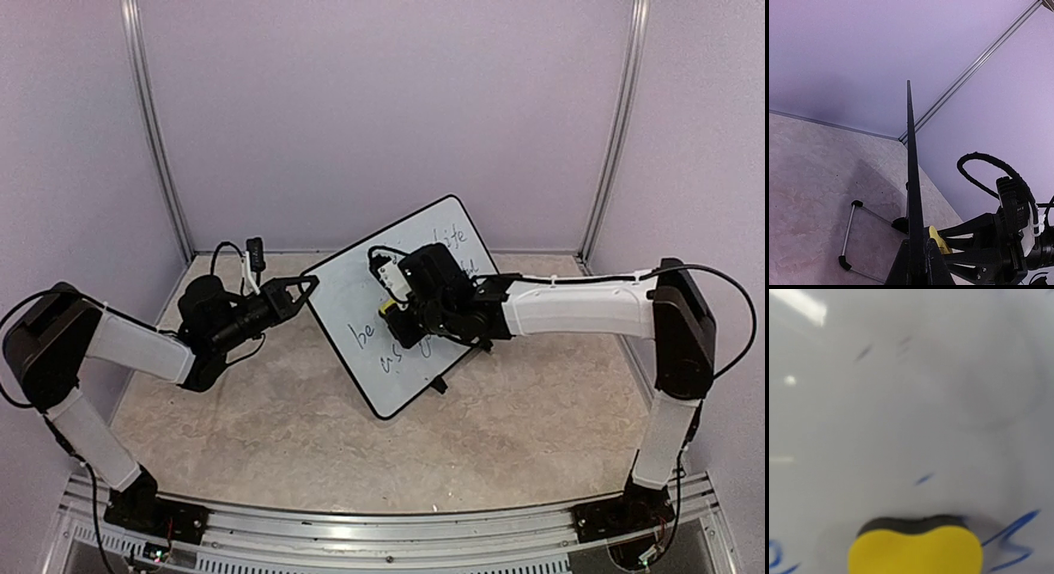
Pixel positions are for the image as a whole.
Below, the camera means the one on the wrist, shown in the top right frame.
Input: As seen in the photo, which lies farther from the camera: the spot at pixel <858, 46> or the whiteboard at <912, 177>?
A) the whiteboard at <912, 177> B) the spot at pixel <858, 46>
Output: B
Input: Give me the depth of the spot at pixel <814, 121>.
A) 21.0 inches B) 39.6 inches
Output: A
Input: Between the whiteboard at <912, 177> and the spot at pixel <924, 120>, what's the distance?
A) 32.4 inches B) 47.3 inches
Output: A
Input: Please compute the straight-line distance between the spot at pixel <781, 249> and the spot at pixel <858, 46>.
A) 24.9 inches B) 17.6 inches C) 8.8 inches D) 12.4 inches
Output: B
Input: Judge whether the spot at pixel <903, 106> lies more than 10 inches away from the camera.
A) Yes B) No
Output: A
